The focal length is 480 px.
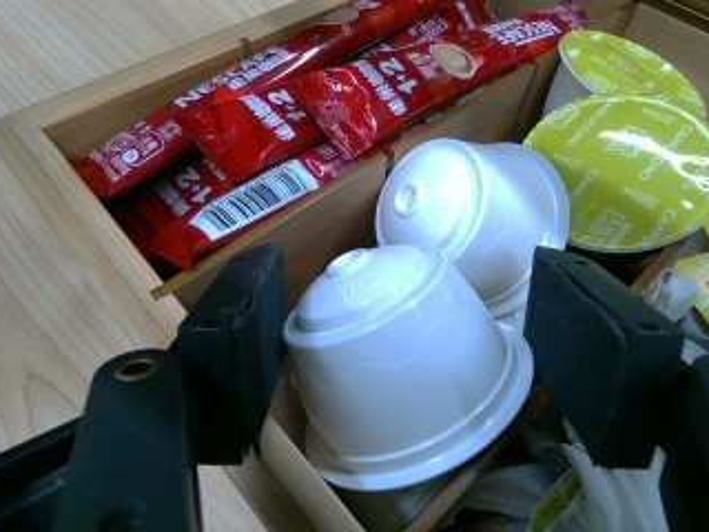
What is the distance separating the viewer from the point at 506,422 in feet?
0.284

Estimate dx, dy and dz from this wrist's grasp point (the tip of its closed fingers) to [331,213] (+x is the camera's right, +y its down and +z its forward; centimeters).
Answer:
(-1.8, -2.0, 1.7)

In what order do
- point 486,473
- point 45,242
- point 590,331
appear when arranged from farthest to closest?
point 45,242
point 486,473
point 590,331

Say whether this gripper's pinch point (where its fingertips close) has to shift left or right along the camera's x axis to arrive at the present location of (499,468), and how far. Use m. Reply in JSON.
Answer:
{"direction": "right", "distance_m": 0.024}

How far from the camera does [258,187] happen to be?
4.85 inches

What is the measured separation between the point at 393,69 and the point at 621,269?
83 millimetres

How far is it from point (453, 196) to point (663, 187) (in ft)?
0.187

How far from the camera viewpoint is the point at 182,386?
0.063m

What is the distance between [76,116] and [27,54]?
7.36 inches

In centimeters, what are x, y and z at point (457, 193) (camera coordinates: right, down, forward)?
(2.5, -1.7, 11.6)

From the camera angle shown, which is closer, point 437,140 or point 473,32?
point 437,140

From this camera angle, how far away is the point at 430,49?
5.80 inches

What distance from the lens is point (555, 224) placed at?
0.402 ft

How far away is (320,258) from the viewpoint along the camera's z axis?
13.1 cm

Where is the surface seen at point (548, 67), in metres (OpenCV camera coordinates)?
(0.068, -0.069, 0.166)

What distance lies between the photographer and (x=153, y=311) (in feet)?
0.337

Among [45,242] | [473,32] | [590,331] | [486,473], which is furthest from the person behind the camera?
[45,242]

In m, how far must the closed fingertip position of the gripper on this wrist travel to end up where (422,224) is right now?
0.018

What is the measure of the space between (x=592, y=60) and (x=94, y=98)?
0.512ft

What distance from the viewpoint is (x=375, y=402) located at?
8.2 cm

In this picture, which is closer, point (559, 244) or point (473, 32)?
point (559, 244)

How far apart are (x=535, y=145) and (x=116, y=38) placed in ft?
0.847

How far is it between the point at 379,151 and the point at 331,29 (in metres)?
0.056

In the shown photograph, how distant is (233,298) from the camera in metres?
0.076

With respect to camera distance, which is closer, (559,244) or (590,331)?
(590,331)

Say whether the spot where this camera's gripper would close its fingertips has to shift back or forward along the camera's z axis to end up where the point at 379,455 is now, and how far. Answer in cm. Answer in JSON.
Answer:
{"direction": "back", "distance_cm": 2.7}

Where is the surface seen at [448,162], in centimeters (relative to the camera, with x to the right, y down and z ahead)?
(2.4, -2.6, 11.9)
